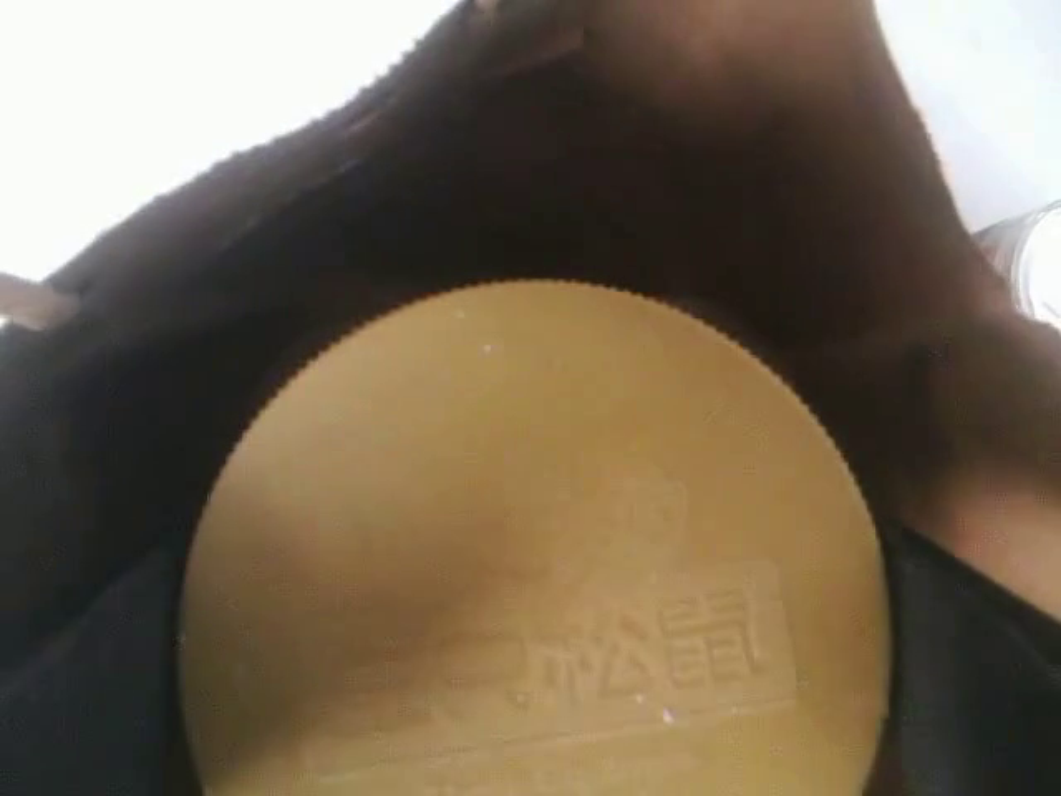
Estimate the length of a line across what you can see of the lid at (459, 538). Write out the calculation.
True size ≈ 8.6 cm
Opposite edges: (196, 538), (876, 538)
Size in the image = 876 - 196 = 680 px
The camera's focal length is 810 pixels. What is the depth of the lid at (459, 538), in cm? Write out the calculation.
Depth = focal length × true size / size in the image = 810 × 8.6 / 680 = 10.2 cm
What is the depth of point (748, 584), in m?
0.103
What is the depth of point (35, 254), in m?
0.353
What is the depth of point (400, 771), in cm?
9.7
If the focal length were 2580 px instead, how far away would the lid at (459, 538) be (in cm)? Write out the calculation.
Depth = focal length × true size / size in the image = 2580 × 8.6 / 680 = 32.6 cm
